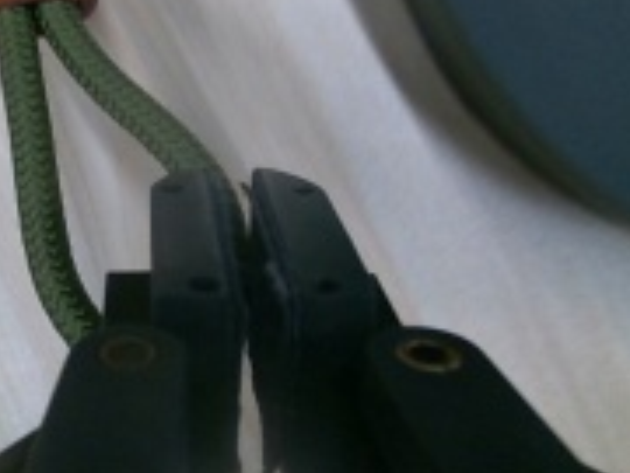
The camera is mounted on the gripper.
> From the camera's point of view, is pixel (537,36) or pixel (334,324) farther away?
Pixel (537,36).
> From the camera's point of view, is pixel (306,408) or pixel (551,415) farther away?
Pixel (551,415).
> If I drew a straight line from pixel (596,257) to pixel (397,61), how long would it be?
51mm.
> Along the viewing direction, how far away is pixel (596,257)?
153mm.
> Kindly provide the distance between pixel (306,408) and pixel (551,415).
91mm.
